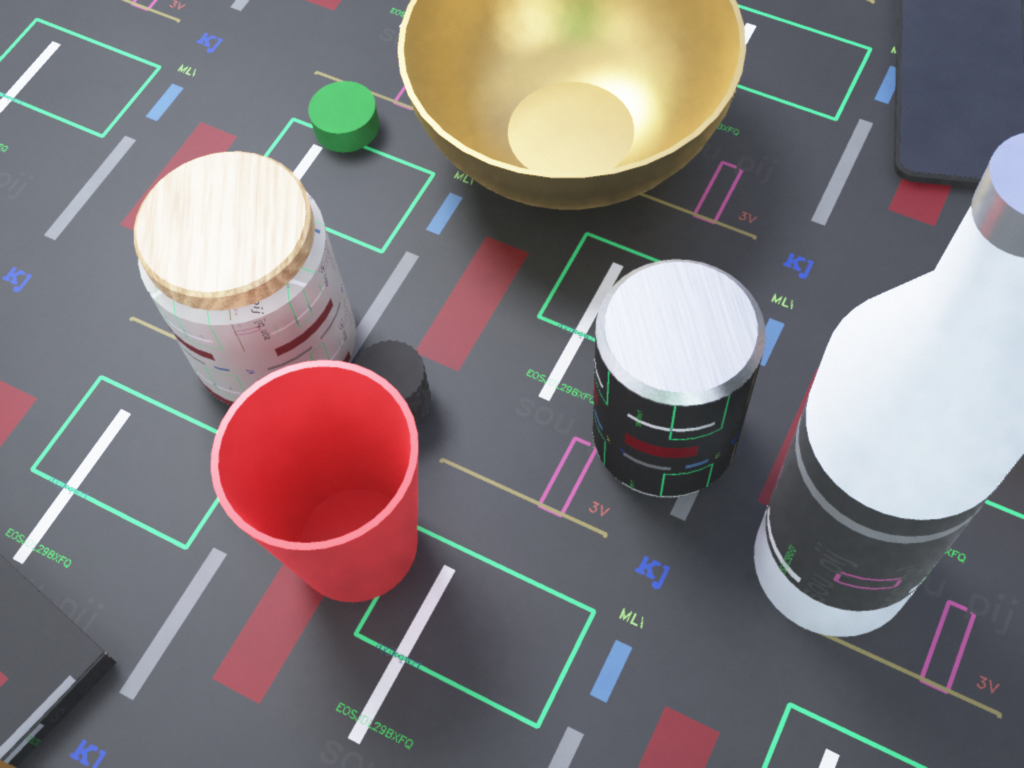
- Which is farther from the spot the photo was taken from, the bowl at (571, 90) or the can at (674, 375)?
- I'd go with the bowl.
- Depth order question: does the cap at (344, 116) come after the cup at (324, 476) going away from the camera?
- yes
- I want to know how far the surface at (783, 347) is from the camera. A rough figure will do.
- About 64 cm.
